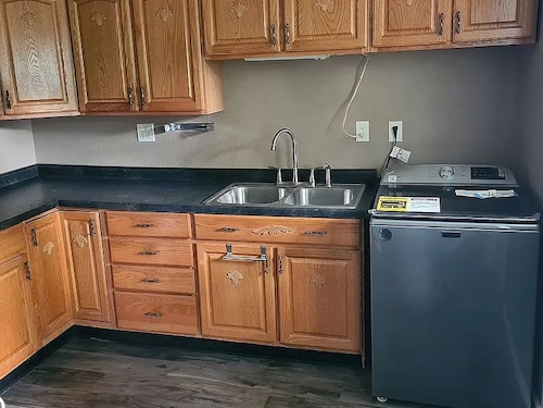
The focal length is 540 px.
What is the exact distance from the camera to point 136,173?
3.41m

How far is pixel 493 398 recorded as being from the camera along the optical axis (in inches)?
91.3

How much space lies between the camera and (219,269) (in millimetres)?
2778

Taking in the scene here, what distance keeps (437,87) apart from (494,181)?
580mm

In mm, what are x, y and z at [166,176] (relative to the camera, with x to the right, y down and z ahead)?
(-653, -170, 3358)

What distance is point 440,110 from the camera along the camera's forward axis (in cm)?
286

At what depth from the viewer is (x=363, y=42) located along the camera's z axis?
2587 millimetres

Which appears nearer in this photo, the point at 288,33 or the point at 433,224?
the point at 433,224

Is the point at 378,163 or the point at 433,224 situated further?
the point at 378,163

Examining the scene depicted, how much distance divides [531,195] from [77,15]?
99.2 inches

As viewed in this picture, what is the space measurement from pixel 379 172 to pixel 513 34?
96 cm

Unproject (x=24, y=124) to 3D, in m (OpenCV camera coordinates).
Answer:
(-1.61, -0.52, 3.49)

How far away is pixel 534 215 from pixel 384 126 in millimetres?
1030

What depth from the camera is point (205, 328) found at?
2.88 metres

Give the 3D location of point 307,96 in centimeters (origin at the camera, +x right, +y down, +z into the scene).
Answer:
(20, -60, 302)

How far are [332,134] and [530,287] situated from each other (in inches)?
51.7

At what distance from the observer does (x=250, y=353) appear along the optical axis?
9.54ft

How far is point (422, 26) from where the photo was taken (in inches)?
98.7

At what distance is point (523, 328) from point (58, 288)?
2321 mm

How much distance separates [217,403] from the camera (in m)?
2.53
